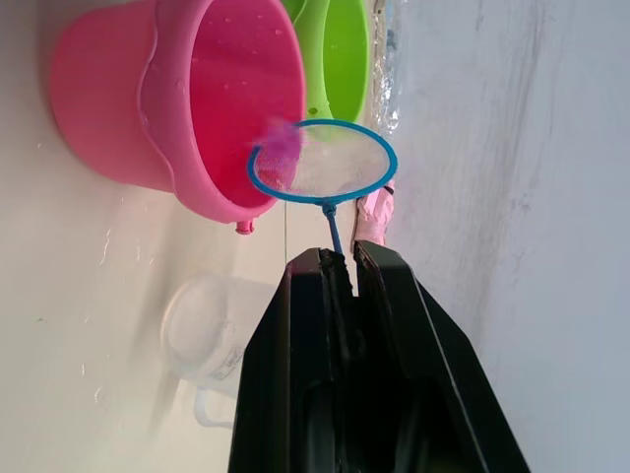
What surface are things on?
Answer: They are on a pale, smooth surface with some water drops on it.
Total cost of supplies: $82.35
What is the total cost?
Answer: It is $82.35.
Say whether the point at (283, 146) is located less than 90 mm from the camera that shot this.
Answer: No.
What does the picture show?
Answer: A black gripper holds a small blue-rimmed net beside a pink bucket, with a green bucket and a clear pitcher nearby.
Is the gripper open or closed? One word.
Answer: Closed
